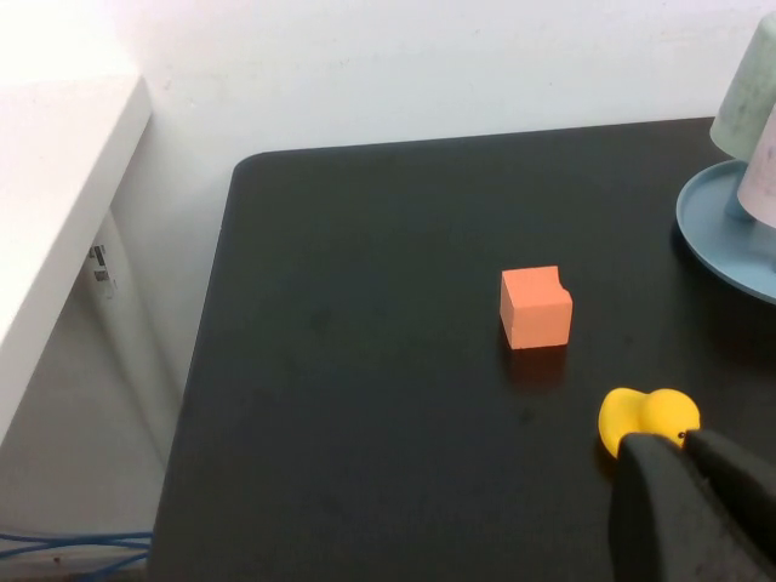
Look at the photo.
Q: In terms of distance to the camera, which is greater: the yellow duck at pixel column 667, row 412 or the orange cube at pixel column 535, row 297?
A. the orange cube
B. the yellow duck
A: A
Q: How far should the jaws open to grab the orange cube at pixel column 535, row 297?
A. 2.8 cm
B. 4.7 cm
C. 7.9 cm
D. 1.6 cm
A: B
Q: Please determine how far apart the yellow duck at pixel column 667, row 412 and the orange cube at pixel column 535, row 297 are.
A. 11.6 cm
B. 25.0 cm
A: A
